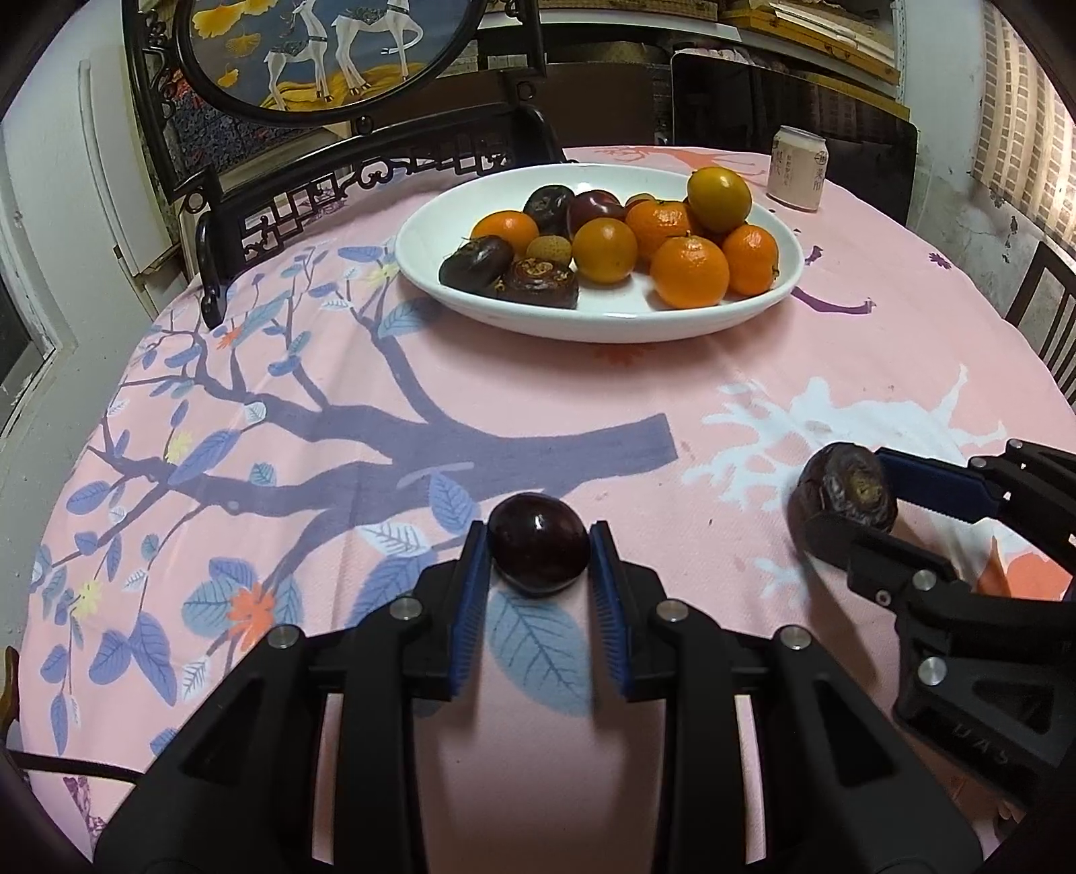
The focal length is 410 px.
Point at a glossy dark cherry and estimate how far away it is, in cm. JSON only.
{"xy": [539, 544], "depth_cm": 10.8}
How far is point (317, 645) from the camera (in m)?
0.070
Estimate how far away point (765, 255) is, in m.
0.179
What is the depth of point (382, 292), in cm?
24.2
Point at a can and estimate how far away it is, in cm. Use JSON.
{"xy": [797, 165], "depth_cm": 30.4}
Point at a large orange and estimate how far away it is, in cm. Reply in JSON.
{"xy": [689, 268], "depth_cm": 17.7}
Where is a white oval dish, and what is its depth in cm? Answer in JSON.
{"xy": [625, 323], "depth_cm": 15.2}
